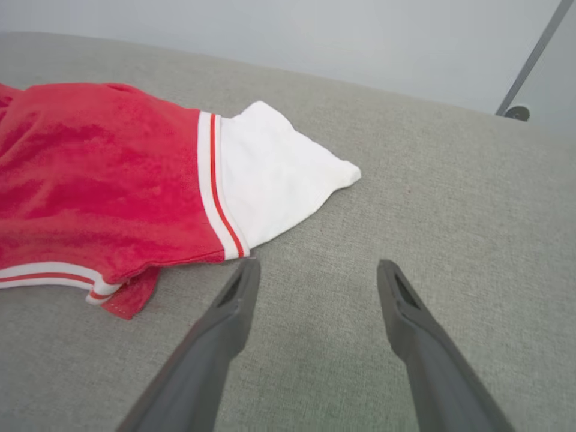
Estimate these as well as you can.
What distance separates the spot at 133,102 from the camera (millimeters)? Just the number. 231
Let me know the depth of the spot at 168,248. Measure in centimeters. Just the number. 20.1
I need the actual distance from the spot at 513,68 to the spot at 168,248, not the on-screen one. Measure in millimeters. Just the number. 604
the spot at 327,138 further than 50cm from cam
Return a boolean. False
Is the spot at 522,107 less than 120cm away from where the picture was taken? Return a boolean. True
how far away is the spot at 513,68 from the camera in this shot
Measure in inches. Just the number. 18.4
